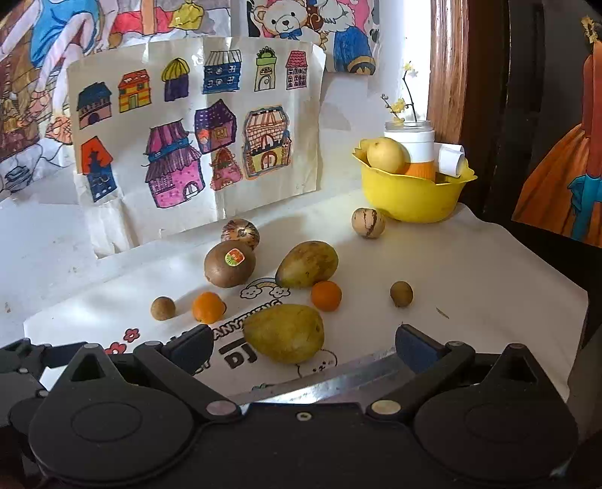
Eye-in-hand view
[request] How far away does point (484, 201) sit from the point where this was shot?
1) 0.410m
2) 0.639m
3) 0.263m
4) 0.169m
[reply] 2
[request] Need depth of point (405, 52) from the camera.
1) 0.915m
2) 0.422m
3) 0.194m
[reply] 2
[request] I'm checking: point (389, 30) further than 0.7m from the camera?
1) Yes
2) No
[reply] 2
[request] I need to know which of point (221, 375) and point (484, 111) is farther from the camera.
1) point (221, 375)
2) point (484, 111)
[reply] 2
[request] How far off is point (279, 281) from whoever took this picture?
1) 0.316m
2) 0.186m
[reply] 1
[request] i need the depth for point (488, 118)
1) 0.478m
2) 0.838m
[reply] 1
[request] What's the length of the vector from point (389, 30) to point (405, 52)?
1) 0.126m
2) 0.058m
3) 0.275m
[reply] 2
